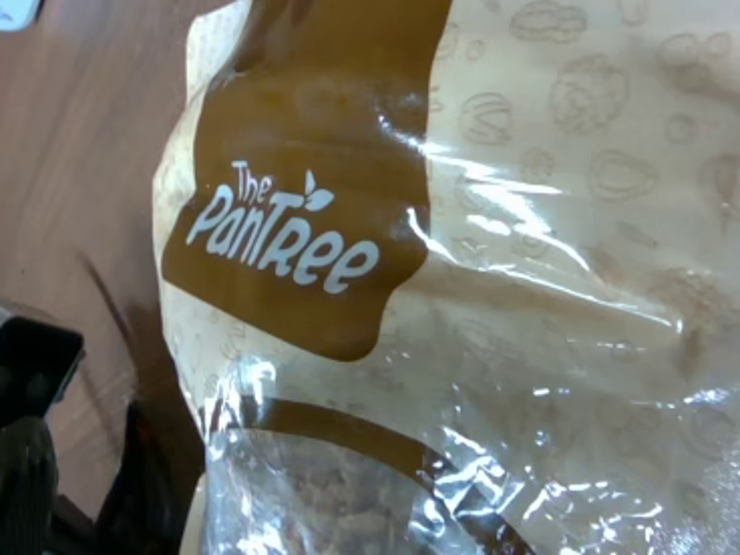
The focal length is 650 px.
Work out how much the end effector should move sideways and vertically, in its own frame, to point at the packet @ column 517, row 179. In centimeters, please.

right by 2.4; up by 4.0

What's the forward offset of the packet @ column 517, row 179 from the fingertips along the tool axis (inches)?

0.2

